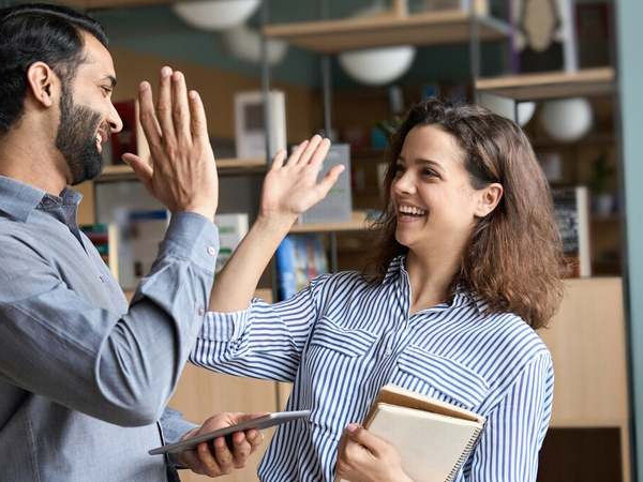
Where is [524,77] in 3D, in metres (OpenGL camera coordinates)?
(0.71, 0.57, -2.91)

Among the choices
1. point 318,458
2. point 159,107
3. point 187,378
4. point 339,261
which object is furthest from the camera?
point 339,261

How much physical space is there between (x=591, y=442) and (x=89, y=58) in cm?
271

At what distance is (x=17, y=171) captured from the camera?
1.08m

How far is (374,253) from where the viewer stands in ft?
5.03

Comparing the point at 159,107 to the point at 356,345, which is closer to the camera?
the point at 159,107

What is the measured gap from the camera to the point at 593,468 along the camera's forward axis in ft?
10.5

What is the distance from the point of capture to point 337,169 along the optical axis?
1.22 metres

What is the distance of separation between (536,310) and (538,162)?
0.30 m

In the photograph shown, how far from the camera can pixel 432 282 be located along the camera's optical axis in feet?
4.63

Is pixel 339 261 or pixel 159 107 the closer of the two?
pixel 159 107

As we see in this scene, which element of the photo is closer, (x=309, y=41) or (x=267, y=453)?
(x=267, y=453)

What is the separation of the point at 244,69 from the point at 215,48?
0.56 meters

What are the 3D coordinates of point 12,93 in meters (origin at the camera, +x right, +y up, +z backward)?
(-0.40, 0.19, -1.06)

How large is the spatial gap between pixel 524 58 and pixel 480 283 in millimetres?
2035

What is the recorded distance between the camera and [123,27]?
3282mm

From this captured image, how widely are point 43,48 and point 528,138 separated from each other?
89cm

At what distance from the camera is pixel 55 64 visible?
1.07m

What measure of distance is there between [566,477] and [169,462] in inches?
96.4

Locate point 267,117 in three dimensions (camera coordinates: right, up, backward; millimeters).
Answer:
(-194, 443, -2936)

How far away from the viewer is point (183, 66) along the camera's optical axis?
258 inches

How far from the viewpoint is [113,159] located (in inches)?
123

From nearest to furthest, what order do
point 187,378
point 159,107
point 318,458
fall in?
point 159,107, point 318,458, point 187,378
